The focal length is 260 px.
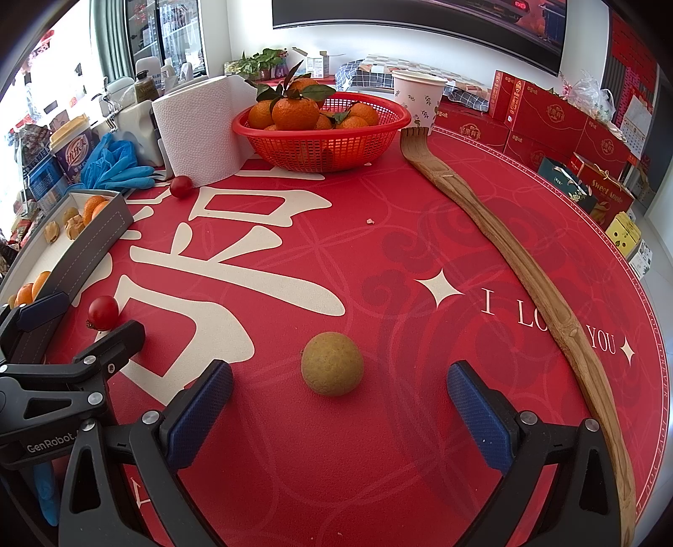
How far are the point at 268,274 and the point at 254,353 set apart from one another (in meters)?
0.05

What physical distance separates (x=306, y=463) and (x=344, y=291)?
0.291 feet

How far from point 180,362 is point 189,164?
0.18 meters

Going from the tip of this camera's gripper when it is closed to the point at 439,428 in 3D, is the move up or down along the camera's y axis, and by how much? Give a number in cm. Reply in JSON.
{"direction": "down", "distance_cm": 2.6}

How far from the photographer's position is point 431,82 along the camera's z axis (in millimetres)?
218

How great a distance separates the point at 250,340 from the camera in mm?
122

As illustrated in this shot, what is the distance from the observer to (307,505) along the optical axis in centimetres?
7.7

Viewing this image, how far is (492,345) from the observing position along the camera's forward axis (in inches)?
4.69

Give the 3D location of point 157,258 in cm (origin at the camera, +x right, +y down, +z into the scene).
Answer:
(-13.4, -2.2, 15.7)

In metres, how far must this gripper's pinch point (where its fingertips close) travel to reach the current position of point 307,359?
0.04

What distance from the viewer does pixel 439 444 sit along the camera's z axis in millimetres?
92

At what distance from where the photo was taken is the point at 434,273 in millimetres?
148

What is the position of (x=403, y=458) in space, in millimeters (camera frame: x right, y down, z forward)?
(27, 72, 89)

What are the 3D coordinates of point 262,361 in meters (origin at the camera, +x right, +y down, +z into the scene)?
(-0.037, 0.035, 0.116)

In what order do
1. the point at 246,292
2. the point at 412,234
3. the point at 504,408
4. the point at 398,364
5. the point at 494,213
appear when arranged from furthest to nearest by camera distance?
the point at 494,213 → the point at 412,234 → the point at 246,292 → the point at 398,364 → the point at 504,408

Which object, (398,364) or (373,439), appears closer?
(373,439)

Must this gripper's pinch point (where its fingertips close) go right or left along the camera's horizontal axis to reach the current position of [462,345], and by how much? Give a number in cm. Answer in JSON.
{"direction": "right", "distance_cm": 6.2}

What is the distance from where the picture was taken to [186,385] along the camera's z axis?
0.348 ft

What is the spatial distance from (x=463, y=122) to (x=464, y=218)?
1158 millimetres

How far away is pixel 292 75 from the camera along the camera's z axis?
0.586 ft

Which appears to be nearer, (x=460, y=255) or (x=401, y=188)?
(x=460, y=255)

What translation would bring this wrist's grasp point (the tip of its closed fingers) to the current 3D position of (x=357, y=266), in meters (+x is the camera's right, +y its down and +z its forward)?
(0.009, -0.049, 0.021)

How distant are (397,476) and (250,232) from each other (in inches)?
6.59

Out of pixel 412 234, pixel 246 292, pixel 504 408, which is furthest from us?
pixel 412 234

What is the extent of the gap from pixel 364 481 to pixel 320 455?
2.2 cm

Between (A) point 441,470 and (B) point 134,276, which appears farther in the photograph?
(B) point 134,276

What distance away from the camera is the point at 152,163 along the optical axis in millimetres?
245
